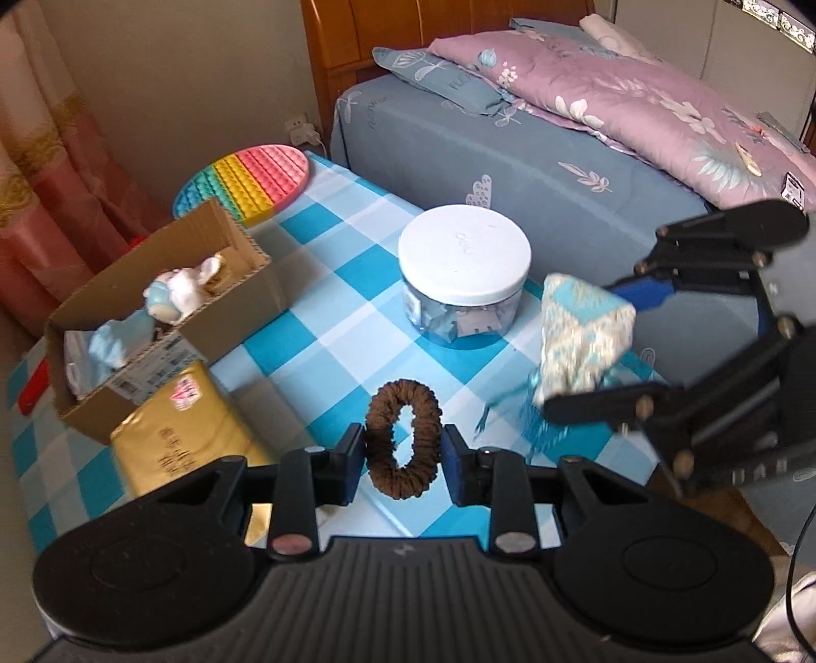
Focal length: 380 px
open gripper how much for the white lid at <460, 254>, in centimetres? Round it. 10
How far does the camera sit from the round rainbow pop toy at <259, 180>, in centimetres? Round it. 44
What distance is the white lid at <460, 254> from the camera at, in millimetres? 265
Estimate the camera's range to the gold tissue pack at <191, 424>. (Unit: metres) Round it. 0.21
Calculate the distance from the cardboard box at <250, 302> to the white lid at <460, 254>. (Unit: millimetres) 171
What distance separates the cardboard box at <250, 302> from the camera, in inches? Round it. 12
